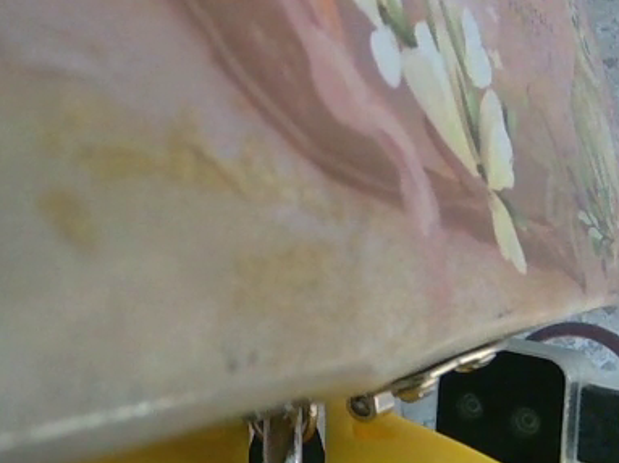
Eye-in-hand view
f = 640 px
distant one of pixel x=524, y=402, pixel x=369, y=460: pixel x=524, y=402
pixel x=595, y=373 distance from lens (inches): 8.0
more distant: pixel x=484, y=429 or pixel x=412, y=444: pixel x=484, y=429
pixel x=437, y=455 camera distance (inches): 2.9
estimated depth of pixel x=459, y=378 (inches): 8.4
